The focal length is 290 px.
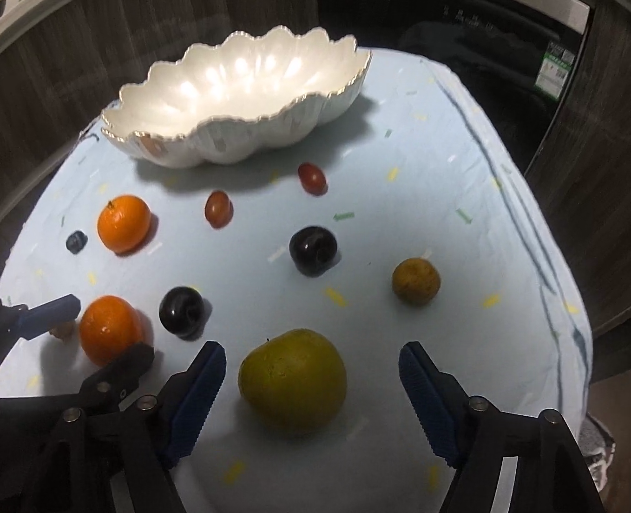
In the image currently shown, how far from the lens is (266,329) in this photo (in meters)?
0.16

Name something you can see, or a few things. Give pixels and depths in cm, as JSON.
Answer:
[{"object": "round yellow-green fruit", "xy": [292, 381], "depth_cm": 10.1}]

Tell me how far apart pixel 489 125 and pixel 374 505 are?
14.22 inches

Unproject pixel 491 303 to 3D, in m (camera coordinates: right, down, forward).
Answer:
(0.111, 0.029, 0.153)

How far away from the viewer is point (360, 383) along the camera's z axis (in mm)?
136

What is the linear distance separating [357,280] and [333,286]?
0.01 metres

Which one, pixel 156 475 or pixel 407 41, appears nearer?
pixel 156 475

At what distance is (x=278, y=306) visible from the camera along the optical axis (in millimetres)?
164

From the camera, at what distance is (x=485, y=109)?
0.38 metres

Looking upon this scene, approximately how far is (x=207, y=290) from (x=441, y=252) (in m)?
0.15

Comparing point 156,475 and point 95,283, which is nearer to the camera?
point 156,475

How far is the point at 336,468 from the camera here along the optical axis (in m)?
0.11

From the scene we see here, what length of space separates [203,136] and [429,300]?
0.17 meters

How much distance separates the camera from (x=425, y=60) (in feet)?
1.13

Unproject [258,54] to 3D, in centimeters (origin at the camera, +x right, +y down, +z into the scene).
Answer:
(-7.7, -27.9, 31.7)

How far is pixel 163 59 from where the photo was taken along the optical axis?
456 mm

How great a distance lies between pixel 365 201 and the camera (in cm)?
20.5

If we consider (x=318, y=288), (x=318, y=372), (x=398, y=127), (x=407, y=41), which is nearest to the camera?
(x=318, y=372)
